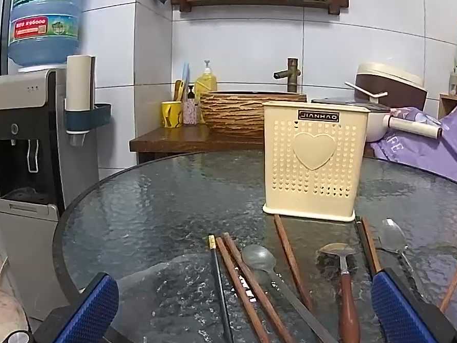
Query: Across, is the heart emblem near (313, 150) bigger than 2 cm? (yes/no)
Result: yes
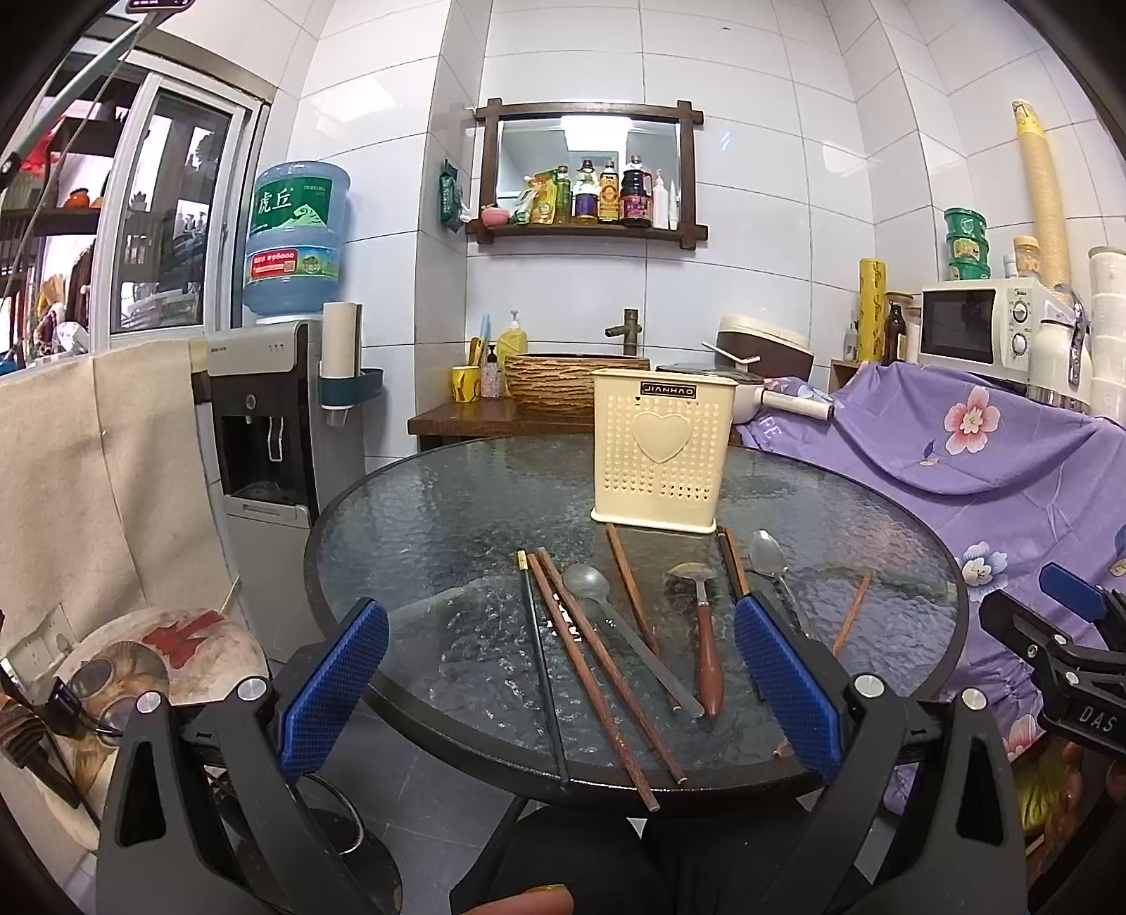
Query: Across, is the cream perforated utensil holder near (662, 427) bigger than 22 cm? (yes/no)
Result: no
